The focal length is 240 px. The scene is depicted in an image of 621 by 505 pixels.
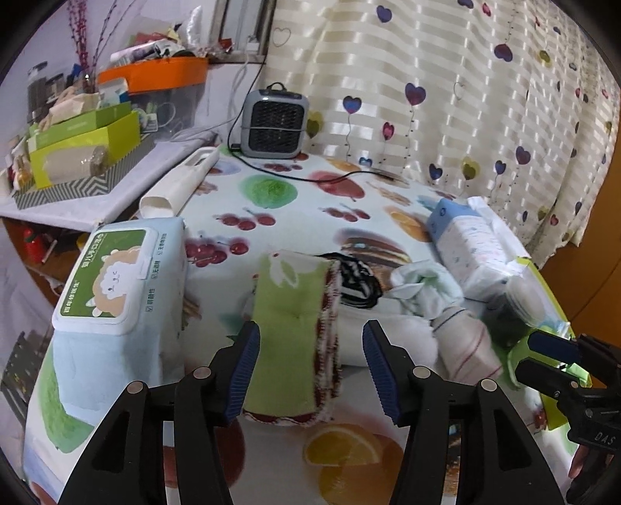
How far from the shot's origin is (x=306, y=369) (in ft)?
0.393

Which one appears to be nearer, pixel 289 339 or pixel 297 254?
pixel 289 339

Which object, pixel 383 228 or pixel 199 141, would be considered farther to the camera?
pixel 199 141

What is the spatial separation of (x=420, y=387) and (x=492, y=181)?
2.607 feet

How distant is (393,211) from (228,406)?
0.367 metres

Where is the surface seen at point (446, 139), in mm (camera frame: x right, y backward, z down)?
(382, -525, -349)

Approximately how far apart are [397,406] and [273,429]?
10.3 centimetres

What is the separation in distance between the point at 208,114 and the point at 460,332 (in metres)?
0.756

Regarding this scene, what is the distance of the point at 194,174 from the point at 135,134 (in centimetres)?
26.8

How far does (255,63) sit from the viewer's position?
45.0 centimetres

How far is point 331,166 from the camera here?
45.0 cm

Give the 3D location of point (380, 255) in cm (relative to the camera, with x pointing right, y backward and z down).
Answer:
(8.3, -27.3, -1.0)

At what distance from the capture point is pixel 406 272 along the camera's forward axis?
0.694 ft

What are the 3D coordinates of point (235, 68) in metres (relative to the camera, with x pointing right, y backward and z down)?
(-0.200, -0.456, -0.522)

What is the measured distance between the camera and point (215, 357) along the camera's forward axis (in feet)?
0.272

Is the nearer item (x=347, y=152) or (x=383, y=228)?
(x=383, y=228)

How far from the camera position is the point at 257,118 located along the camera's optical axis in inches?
13.98

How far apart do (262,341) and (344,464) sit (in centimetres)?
10.2

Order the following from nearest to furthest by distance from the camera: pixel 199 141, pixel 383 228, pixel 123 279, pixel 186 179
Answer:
pixel 123 279 < pixel 186 179 < pixel 383 228 < pixel 199 141

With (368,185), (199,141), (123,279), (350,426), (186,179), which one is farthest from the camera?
(199,141)

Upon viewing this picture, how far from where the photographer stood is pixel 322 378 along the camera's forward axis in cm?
11.8

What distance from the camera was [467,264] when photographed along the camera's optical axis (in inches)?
9.09

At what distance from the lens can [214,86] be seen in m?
0.491
